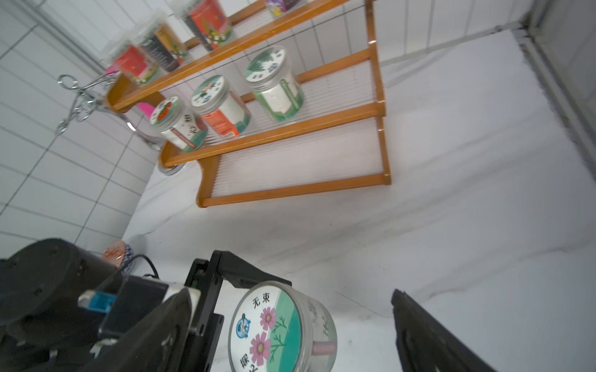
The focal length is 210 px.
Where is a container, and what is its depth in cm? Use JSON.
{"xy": [282, 337], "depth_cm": 17.2}
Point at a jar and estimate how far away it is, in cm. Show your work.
Position in the image: (216, 102)
Edges: (206, 123), (235, 94)
Size in the image = sqrt((235 - 206)^2 + (123 - 94)^2) = 41 px
Real size ≈ 7.4 cm
Depth = focal length * real size / size in the image = 210 * 7.4 / 41 = 37.9 cm
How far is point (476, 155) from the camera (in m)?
0.369
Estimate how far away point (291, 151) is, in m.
0.558
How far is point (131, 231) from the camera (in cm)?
70.6
